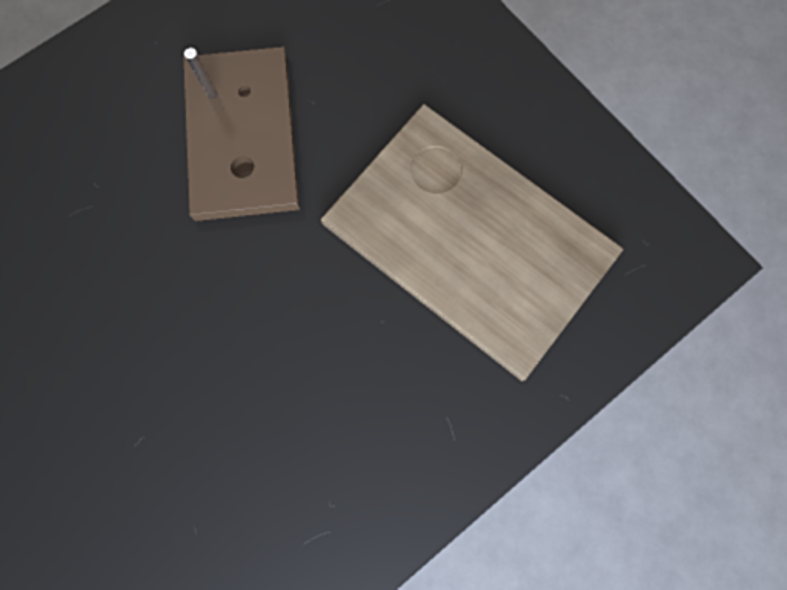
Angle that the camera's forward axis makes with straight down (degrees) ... 13
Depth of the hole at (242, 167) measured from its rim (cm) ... 1.2
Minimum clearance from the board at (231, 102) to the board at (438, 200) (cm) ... 2.5
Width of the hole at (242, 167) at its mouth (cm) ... 2.1
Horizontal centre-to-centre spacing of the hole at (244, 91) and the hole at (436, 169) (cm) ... 18.7
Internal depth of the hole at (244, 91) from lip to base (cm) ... 0.6
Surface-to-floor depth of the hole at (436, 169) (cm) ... 0.3
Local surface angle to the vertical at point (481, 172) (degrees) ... 90
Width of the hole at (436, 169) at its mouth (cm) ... 4.5
